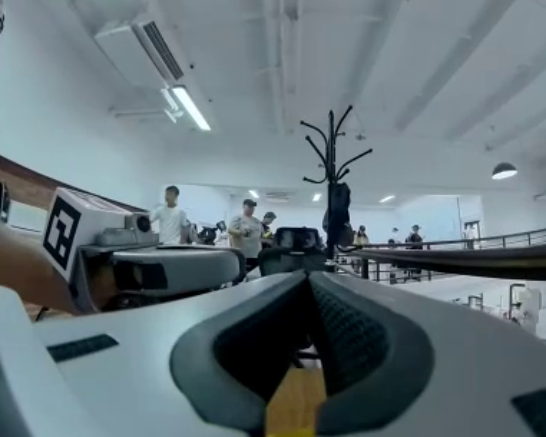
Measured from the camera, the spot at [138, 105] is 139 inches away.
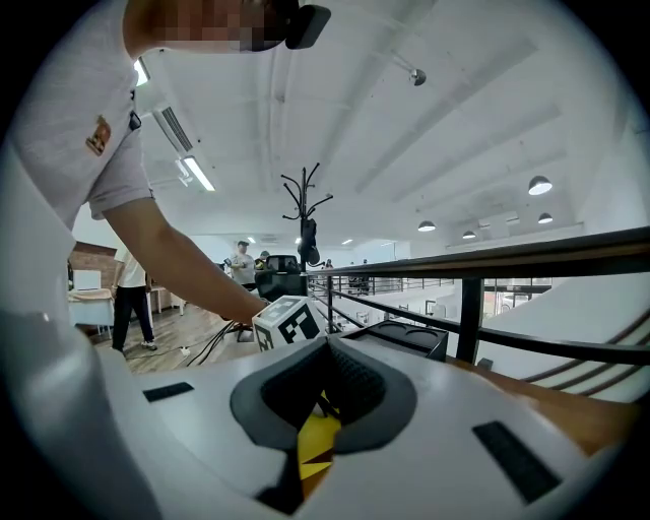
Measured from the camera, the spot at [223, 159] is 112 inches away.
